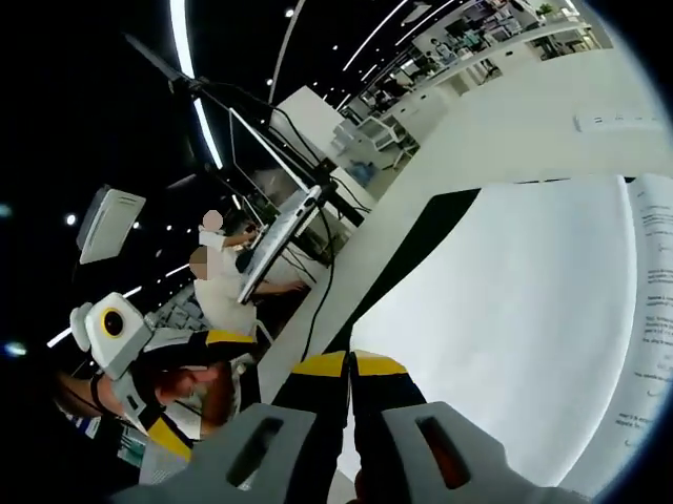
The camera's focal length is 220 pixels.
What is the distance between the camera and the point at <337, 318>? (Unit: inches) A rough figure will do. 12 in
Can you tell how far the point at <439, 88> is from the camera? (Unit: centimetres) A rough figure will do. 171 cm
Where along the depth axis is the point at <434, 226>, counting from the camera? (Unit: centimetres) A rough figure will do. 28 cm
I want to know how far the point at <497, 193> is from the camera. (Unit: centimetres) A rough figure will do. 21 cm
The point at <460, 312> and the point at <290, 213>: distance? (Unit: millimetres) 351 mm
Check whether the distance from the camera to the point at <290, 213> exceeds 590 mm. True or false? false
